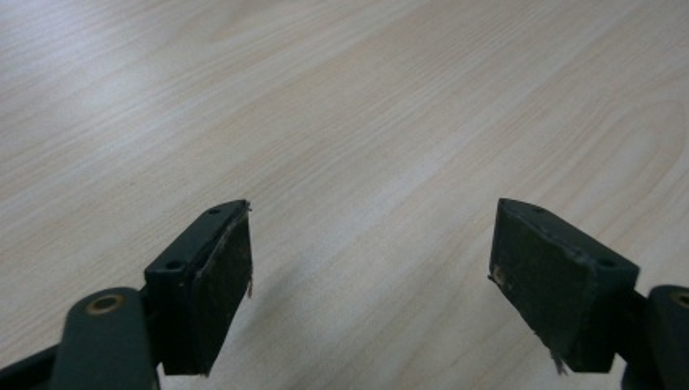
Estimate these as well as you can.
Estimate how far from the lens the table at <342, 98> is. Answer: roughly 16.2 centimeters
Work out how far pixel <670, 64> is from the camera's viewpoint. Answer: roughly 17.5 centimeters
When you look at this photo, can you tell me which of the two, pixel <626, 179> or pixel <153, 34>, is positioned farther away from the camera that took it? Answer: pixel <153, 34>
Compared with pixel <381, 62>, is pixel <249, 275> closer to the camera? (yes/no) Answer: yes
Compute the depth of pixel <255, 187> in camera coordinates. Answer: roughly 13.7 centimeters
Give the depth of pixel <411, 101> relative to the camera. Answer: roughly 16.1 centimeters
